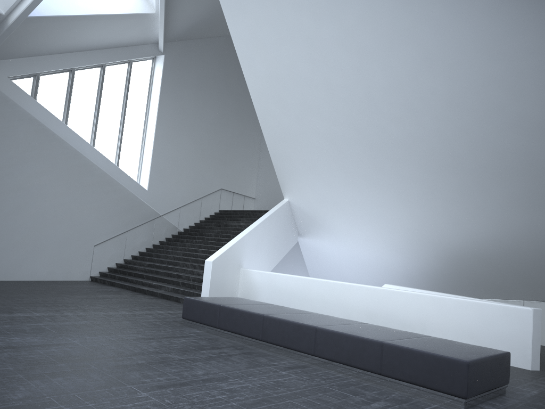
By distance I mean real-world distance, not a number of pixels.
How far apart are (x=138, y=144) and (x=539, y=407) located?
17308 millimetres

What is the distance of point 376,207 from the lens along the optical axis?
14.2 m

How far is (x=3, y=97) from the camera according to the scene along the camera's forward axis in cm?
1416

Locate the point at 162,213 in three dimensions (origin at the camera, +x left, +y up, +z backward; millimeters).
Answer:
(4766, -402, -20368)

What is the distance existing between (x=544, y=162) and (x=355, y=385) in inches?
237

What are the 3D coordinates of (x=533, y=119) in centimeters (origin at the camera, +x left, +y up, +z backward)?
(-479, 156, -866)

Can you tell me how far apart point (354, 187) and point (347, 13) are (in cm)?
569

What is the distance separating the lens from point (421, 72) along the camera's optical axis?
9.65m

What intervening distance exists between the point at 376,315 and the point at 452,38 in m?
6.01

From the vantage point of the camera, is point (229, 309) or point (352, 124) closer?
point (229, 309)

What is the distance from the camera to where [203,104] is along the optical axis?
22.6 metres

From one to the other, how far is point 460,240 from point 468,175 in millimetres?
2508

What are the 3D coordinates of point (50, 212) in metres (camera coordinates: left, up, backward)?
(7.36, -0.27, -15.67)

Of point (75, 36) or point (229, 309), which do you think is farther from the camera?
point (75, 36)

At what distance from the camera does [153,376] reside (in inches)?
223

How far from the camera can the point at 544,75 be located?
26.1ft

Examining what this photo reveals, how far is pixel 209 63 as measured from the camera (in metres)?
22.9

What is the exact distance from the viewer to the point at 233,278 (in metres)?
13.7

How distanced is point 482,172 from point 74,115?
1377 centimetres

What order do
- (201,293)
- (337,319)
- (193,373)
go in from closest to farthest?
(193,373)
(337,319)
(201,293)

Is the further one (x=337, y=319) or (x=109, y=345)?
(x=337, y=319)

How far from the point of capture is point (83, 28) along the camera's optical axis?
595 inches

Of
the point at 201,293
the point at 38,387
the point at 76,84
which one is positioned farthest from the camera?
the point at 76,84
